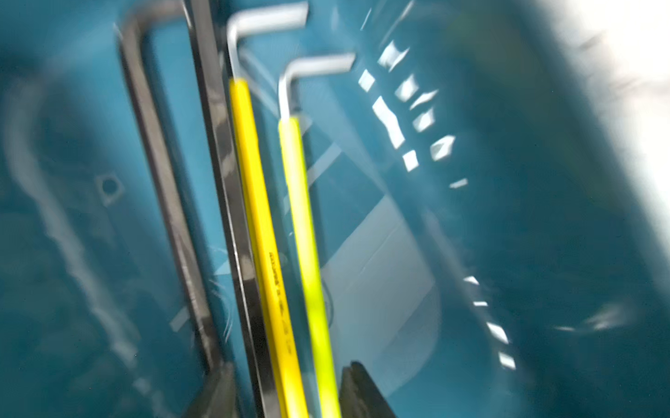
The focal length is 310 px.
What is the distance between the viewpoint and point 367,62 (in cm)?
12.5

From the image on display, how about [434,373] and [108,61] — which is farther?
[434,373]

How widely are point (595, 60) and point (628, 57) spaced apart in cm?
1.7

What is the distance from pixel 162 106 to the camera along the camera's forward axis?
111 mm

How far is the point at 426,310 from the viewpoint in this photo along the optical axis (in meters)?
0.141

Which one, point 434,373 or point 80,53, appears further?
point 434,373

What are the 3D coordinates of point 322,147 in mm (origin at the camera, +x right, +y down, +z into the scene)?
(-6, -24, 127)

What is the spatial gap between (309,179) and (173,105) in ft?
0.195

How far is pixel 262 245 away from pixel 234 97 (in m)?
0.052

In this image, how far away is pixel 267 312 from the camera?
116 millimetres

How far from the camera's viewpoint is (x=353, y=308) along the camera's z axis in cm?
13.3

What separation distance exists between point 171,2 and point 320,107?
6.7 centimetres

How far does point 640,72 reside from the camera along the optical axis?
16.7 centimetres

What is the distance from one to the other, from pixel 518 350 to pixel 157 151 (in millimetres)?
163

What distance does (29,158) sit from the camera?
0.316ft

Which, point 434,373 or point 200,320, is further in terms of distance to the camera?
point 434,373

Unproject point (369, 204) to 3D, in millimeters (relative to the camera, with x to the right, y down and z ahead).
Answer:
(13, -2, 133)

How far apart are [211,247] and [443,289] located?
100mm

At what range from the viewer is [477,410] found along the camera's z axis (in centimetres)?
14.4

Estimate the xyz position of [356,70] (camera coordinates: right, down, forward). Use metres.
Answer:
(0.007, -0.052, 0.127)

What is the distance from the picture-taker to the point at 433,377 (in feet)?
0.463
